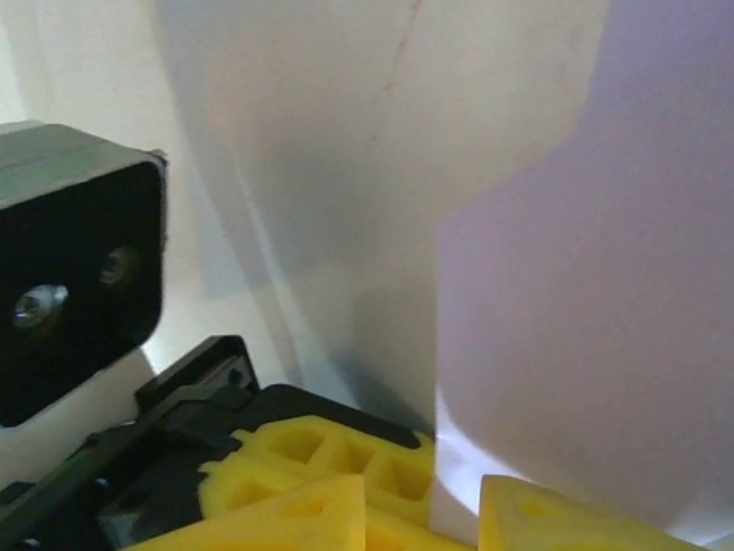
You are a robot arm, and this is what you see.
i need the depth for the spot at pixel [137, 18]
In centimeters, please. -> 26.3 centimeters
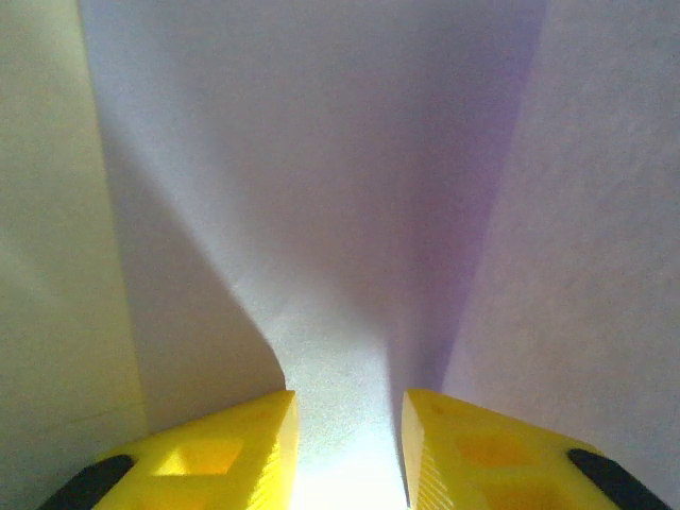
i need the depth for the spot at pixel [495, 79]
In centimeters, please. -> 10.0 centimeters
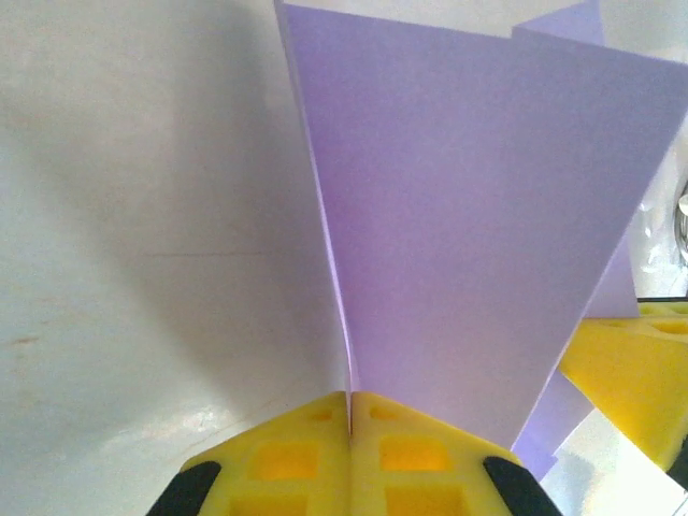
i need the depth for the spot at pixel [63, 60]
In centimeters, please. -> 7.4 centimeters
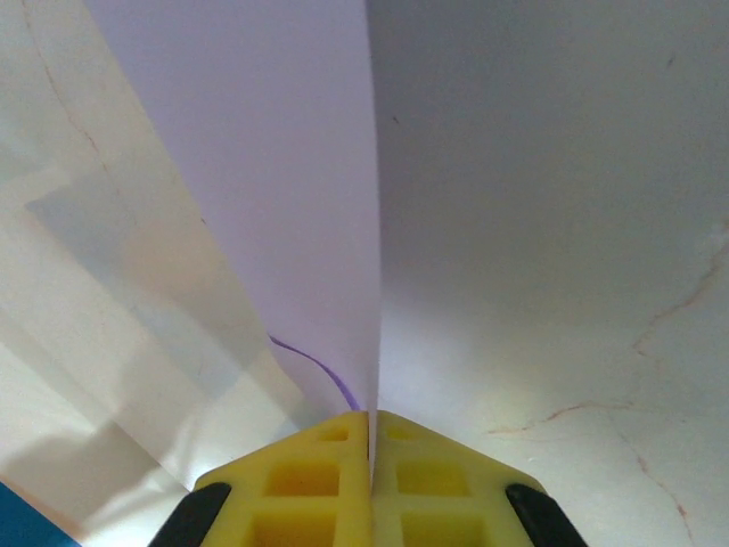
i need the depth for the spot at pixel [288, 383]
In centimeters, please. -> 17.7 centimeters
